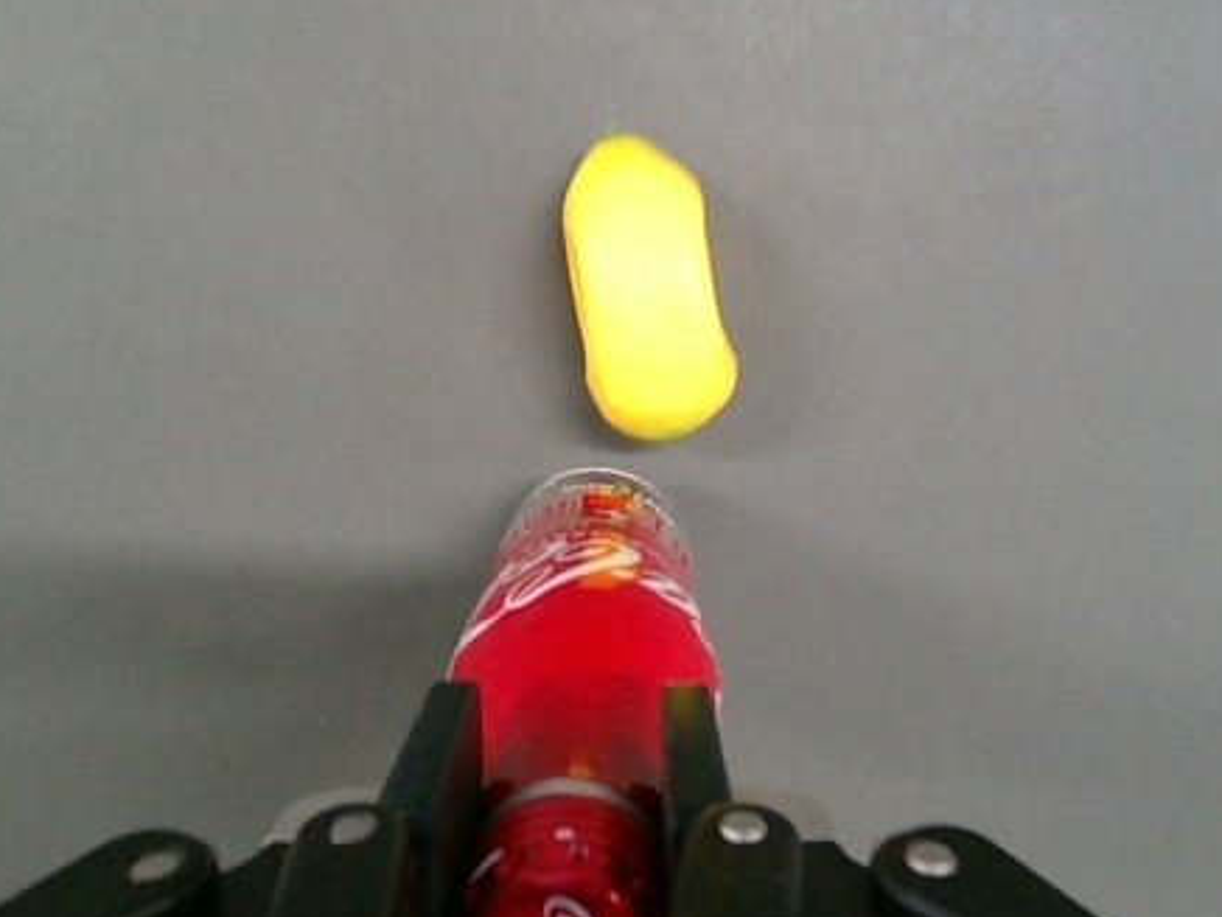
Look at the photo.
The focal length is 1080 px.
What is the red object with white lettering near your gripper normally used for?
It is normally used for holding a drink.

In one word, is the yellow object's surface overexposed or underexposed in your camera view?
Overexposed

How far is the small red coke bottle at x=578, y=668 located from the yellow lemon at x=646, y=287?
About 5.2 inches

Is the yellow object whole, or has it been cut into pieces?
The yellow object is whole.

